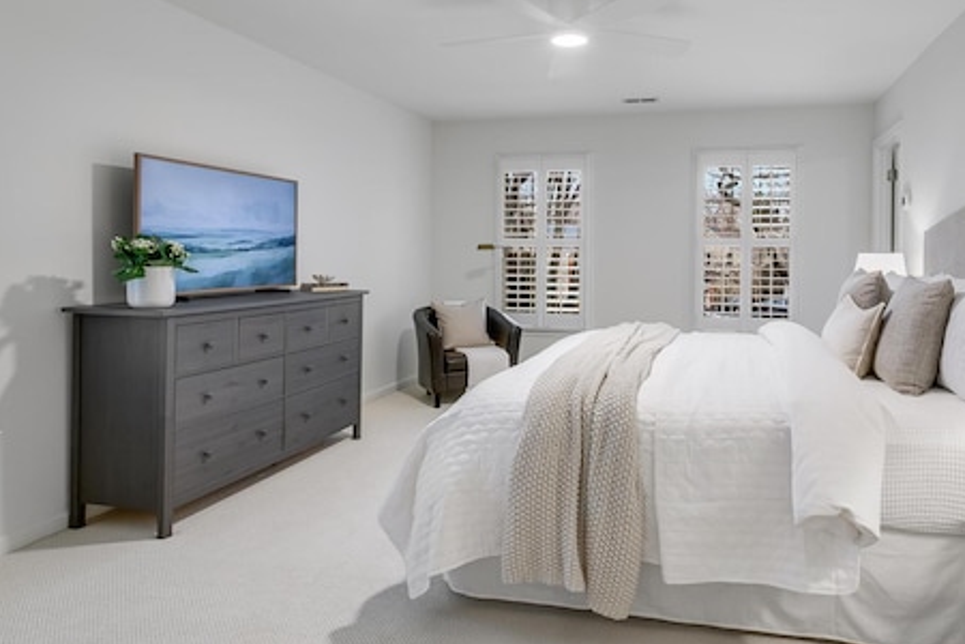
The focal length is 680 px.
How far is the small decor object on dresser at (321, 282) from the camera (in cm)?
443.4
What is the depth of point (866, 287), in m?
3.29
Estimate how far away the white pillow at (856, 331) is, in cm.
290.4
